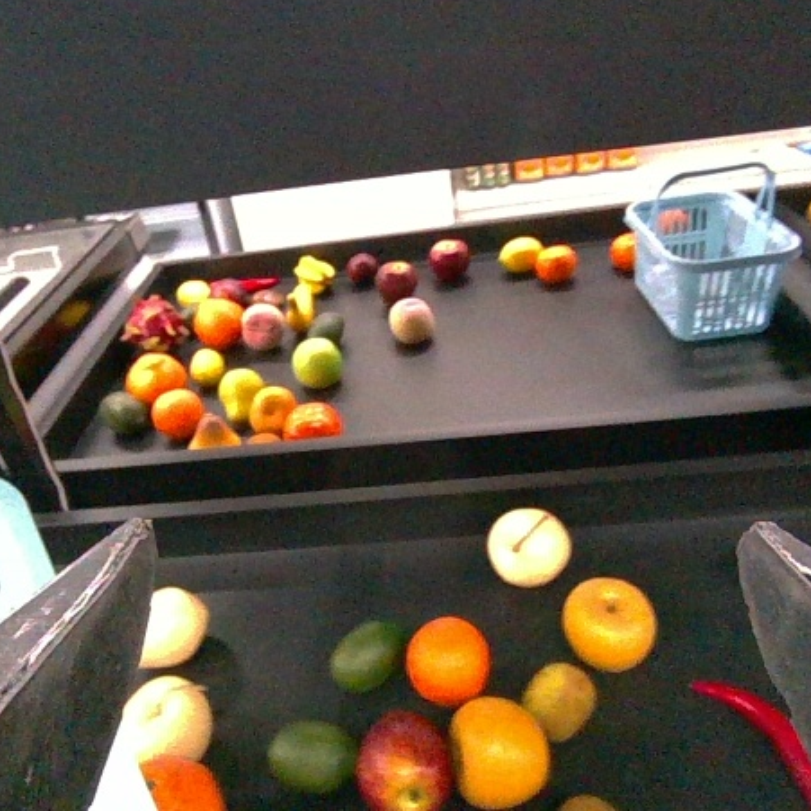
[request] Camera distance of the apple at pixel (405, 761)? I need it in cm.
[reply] 60.3cm
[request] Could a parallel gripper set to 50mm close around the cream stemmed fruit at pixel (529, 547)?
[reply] no
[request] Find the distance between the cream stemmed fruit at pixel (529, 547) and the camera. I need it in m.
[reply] 0.812m
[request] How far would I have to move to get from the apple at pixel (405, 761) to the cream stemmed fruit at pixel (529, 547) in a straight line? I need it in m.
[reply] 0.289m
